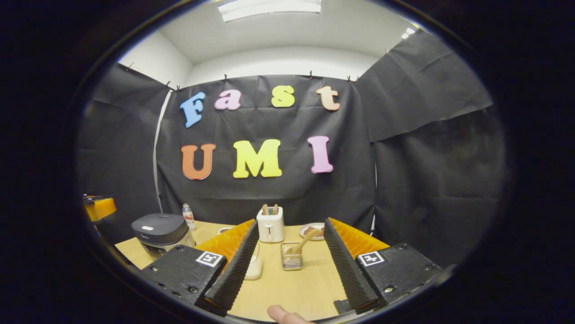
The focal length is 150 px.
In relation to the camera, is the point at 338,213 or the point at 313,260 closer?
the point at 313,260

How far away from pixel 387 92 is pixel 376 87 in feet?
0.485

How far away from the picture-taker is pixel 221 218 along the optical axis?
0.925 m

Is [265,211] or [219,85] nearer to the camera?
[265,211]

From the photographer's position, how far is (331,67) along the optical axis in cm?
117.1

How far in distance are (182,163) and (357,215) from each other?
4.839 feet

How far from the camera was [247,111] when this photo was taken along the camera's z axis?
1.049 m

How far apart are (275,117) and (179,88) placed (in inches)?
45.46

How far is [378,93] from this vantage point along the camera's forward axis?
842mm

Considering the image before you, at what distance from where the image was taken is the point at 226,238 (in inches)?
3.88

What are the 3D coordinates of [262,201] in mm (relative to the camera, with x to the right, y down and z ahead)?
(-180, 293, 968)

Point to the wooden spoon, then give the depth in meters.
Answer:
[305,240], 0.406 meters

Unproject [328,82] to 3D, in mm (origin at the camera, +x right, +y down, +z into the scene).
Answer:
(380, -878, 1124)

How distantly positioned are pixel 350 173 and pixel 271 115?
784 mm

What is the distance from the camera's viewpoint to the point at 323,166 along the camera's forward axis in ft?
3.317

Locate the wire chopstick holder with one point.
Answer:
[291,262]

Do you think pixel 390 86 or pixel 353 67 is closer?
pixel 390 86

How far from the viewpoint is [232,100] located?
1.040m

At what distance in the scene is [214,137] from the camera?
1005 mm
